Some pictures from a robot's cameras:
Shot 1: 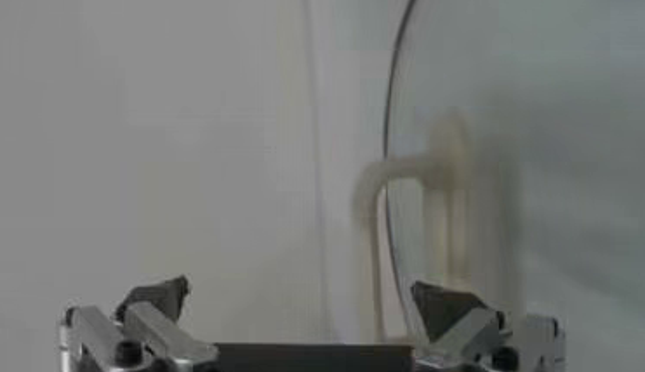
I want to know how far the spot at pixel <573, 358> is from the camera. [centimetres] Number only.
24.0
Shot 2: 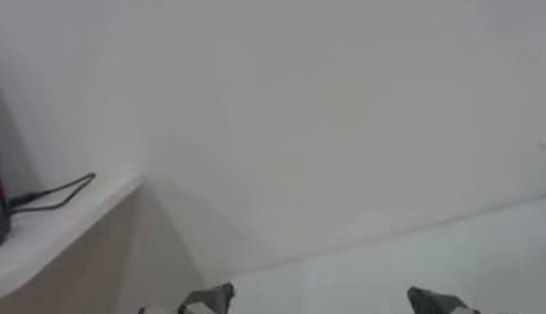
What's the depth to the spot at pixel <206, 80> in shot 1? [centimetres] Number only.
55.2
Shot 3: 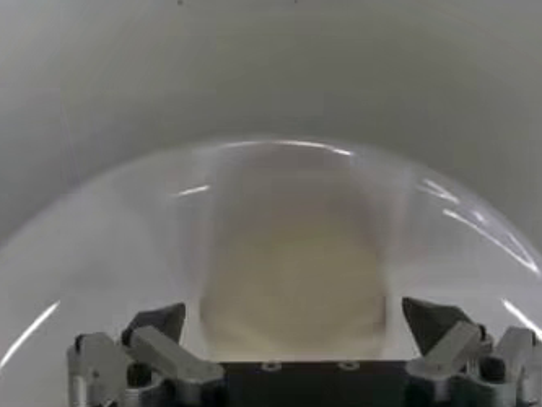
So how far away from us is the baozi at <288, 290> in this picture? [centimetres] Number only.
23.9
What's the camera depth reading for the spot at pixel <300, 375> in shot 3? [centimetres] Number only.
15.7
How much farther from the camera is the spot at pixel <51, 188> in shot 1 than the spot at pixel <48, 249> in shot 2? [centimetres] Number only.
10.4
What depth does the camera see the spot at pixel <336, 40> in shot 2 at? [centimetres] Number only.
63.5
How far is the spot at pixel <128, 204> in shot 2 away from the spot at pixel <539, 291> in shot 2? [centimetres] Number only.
59.0
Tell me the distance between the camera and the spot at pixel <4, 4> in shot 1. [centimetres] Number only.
49.0
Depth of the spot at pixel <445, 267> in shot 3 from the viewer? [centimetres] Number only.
24.5
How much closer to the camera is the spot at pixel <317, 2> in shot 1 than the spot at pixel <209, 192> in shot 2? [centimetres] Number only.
18.5
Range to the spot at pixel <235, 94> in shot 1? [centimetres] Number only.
56.3
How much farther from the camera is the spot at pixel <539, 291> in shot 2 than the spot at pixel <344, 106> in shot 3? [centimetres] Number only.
22.3
